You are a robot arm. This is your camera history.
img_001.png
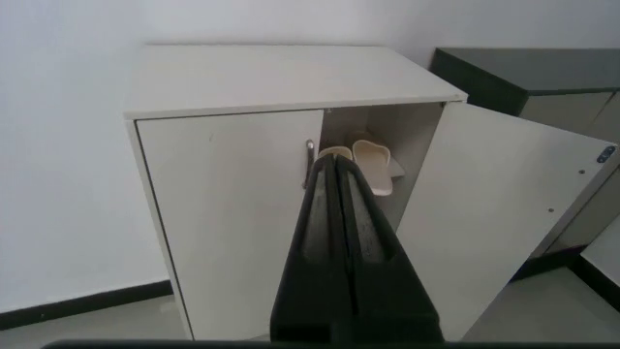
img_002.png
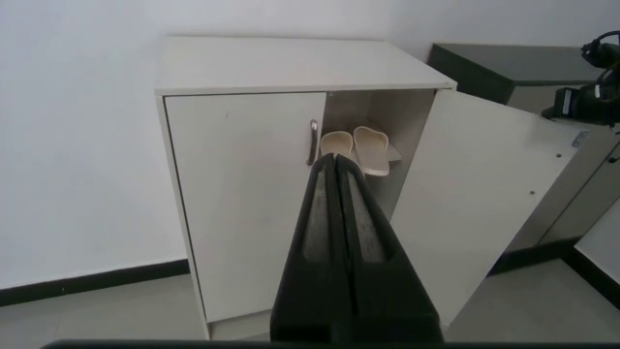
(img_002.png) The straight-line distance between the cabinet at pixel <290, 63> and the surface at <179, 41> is 22.2cm.
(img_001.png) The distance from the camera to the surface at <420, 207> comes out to 63.4cm.
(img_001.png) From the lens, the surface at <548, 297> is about 116.0cm away.
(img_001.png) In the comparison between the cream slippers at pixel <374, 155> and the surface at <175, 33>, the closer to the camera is the surface at <175, 33>.
